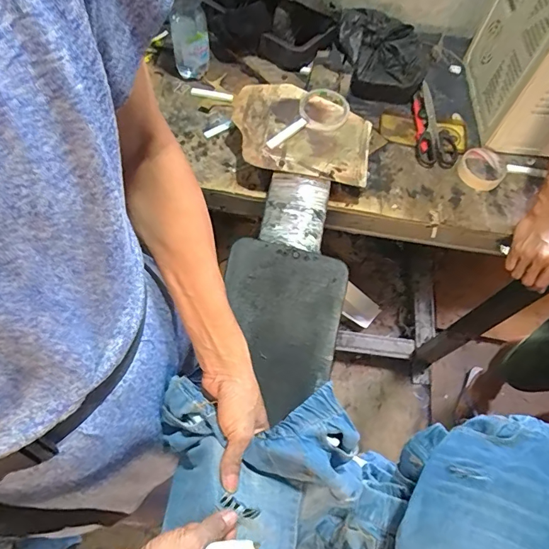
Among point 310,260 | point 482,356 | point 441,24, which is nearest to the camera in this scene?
point 310,260

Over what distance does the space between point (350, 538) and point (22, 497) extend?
45.8 cm

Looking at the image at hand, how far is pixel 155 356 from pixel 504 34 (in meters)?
0.775

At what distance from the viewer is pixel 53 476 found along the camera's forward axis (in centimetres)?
37.6

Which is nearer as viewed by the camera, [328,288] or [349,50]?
[328,288]

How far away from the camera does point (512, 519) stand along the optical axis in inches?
18.19

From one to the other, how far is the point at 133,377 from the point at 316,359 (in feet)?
0.842

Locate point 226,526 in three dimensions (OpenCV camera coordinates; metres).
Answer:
(-0.048, 0.252, 0.432)

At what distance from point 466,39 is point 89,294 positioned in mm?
961

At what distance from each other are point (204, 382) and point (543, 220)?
23.50 inches

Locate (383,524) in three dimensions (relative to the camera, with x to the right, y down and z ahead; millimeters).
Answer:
(151, 347, 599)

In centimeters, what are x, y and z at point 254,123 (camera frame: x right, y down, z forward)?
(-3.4, -26.0, 74.0)

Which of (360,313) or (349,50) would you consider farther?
(360,313)

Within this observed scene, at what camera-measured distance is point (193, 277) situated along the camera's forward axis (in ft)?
1.482

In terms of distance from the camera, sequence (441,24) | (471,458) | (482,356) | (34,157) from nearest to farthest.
(34,157) → (471,458) → (441,24) → (482,356)

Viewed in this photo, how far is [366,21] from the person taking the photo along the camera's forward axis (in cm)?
82.7

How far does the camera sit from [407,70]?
2.709 ft

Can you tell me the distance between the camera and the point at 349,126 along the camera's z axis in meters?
0.753

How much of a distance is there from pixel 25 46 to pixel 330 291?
0.473m

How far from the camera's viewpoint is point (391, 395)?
4.676ft

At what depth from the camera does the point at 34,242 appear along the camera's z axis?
246 mm

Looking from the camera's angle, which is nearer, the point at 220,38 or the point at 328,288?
the point at 328,288

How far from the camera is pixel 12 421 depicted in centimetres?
31.5
